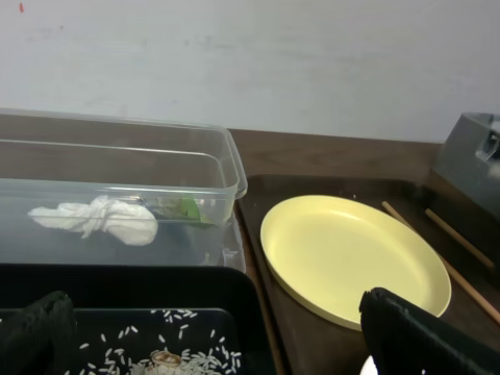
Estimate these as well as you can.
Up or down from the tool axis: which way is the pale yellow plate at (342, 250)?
down
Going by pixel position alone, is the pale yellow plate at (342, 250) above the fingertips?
yes
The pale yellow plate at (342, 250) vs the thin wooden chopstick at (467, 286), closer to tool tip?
pale yellow plate
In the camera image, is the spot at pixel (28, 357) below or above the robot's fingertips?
below
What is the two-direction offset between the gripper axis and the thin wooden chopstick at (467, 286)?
right by 10.0 inches, then down by 6.5 inches
